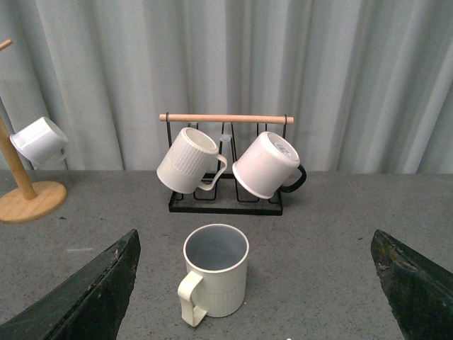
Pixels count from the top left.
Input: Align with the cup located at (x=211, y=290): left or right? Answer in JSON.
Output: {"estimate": "left"}
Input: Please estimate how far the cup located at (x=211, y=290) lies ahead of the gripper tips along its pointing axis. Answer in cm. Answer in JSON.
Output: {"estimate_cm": 14.9}
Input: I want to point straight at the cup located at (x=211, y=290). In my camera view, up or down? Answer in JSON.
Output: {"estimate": "down"}
